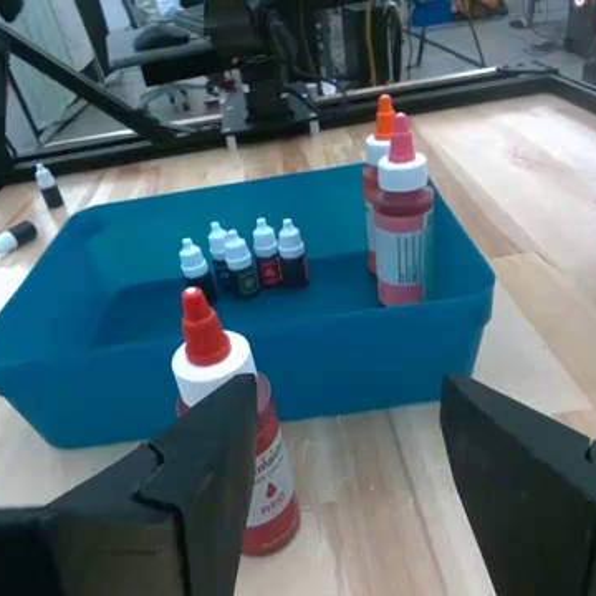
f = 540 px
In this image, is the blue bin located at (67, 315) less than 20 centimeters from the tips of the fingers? Nope
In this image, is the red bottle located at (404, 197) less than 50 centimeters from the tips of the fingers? Yep
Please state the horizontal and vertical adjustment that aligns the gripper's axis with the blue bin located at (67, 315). Left by 15.8 centimeters / down by 7.6 centimeters
